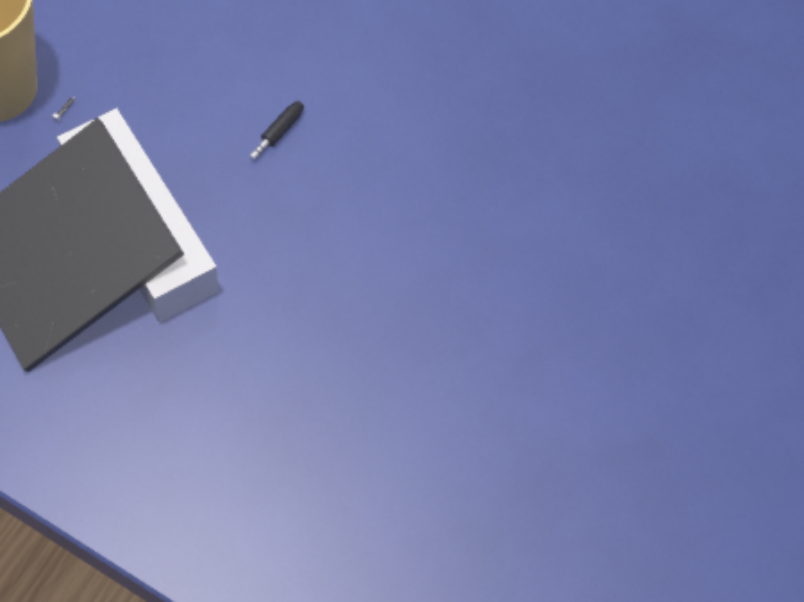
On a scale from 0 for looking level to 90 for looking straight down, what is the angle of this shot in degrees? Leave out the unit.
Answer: 64
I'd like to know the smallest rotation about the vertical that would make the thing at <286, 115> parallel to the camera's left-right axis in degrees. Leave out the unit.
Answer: 54
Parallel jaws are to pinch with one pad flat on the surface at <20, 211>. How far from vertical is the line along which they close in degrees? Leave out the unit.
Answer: 23
